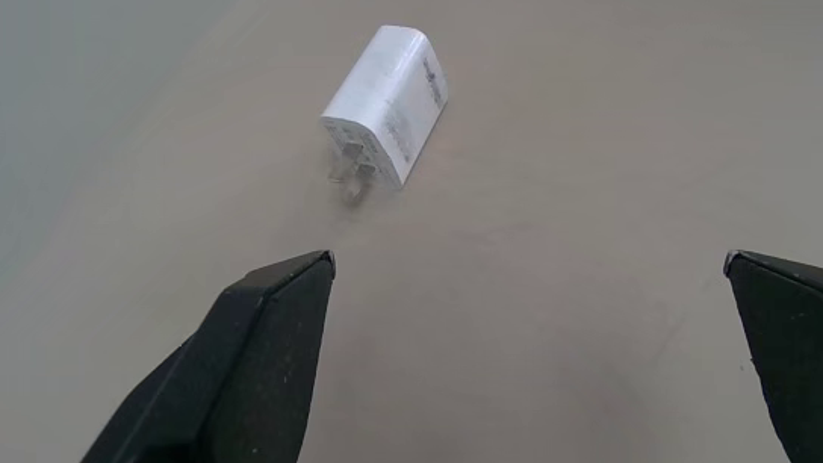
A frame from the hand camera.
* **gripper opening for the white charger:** 3.7 centimetres.
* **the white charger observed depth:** 20.3 centimetres.
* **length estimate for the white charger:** 6.1 centimetres.
